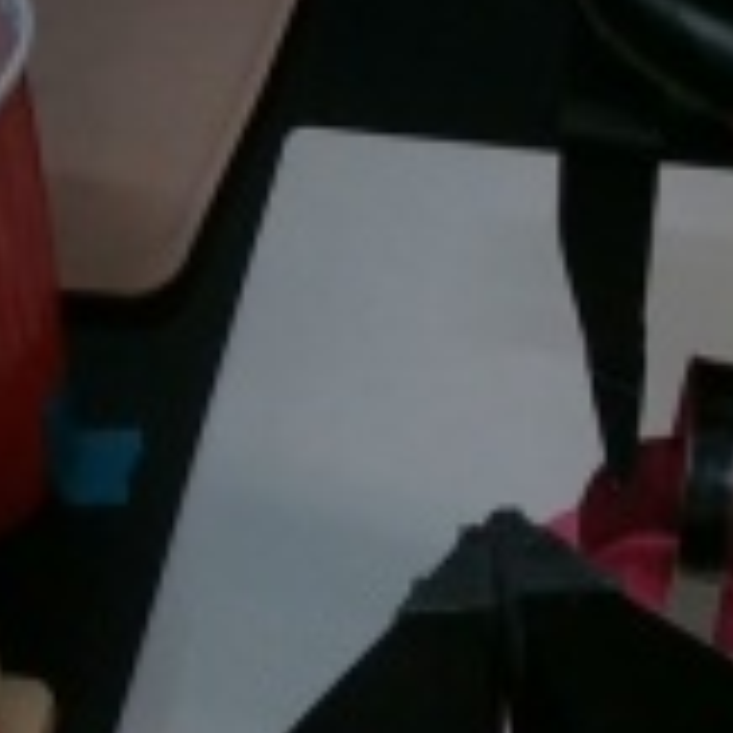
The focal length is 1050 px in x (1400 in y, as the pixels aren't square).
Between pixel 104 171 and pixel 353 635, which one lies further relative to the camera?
pixel 104 171

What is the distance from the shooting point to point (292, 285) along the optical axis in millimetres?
378

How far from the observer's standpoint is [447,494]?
322 mm

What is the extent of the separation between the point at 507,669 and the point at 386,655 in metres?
0.023

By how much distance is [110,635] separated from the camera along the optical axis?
300 millimetres

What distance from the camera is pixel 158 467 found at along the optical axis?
0.334 m

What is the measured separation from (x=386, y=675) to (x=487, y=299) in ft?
0.905

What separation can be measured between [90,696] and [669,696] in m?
0.227

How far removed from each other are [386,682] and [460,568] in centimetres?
2.7

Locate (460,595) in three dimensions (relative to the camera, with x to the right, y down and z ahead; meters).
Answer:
(0.011, 0.019, 0.115)

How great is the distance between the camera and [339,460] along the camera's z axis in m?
0.332

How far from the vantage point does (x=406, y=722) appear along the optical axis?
0.091 m

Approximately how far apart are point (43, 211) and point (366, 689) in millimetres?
224

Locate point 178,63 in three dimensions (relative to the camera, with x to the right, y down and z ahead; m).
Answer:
(-0.079, -0.096, 0.461)

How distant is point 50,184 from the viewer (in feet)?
1.366

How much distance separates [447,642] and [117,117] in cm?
36.5

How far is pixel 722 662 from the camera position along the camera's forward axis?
0.310ft

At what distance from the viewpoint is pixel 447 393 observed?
346mm

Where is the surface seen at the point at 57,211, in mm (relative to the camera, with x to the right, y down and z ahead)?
(-114, -43, 405)
